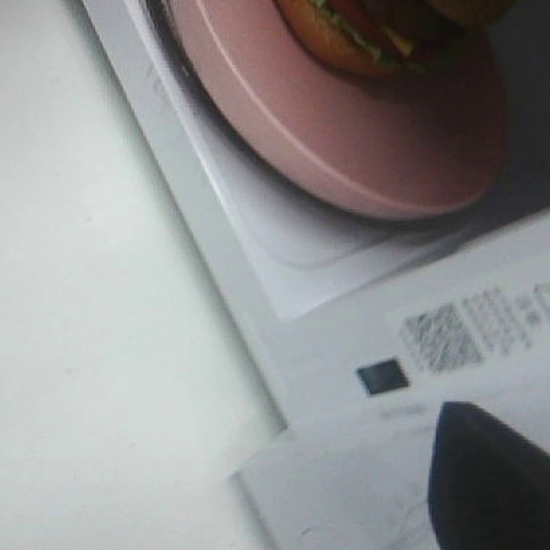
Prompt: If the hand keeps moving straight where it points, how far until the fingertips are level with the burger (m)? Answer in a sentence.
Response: Only counting the approach direction, the burger is forward of the fingertip plane by 0.230m.

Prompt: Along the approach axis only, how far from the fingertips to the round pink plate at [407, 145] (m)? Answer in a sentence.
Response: Along the gripper's pointing direction, the round pink plate lies ahead of the fingertips by 0.233m.

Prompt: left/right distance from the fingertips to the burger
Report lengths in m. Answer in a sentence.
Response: The lateral offset of the burger from the gripper fingertips is 0.077m right.

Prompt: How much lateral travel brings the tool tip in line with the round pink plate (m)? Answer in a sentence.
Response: Centering the tool tip on the round pink plate calls for a sideways translation of 0.096m right.

